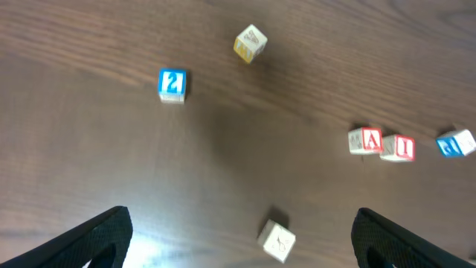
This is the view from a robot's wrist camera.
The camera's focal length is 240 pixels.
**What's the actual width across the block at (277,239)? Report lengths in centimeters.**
3.8 centimeters.

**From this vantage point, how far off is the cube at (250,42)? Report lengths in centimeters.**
31.1 centimeters.

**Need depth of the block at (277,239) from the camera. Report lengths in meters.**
0.273 meters.

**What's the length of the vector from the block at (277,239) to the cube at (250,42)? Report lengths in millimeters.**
243 millimeters.

